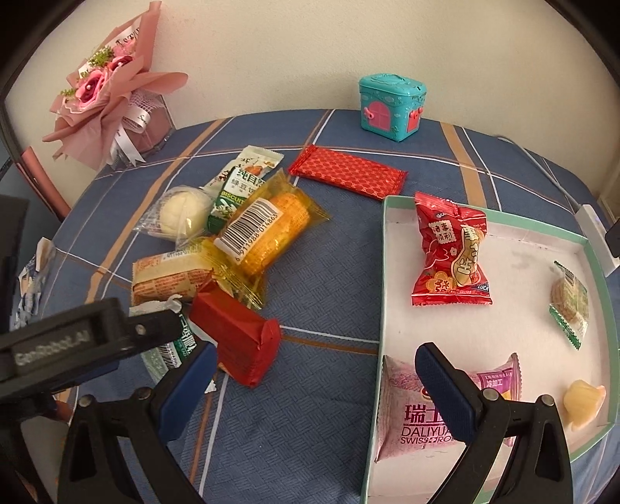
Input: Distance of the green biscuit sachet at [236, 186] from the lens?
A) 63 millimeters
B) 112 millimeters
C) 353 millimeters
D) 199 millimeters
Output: D
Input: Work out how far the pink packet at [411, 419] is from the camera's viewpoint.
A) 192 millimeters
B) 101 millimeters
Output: B
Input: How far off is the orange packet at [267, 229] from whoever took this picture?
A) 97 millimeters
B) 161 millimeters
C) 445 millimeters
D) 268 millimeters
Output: B
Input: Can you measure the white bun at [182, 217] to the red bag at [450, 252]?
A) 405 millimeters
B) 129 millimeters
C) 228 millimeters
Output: C
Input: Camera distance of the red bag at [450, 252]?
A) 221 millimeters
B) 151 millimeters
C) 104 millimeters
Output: B
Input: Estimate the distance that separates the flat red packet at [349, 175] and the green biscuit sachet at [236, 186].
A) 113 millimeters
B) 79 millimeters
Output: A
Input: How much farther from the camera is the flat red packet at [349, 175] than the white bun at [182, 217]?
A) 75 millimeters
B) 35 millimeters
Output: B
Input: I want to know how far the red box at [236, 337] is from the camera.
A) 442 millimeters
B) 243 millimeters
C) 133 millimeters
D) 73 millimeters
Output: C
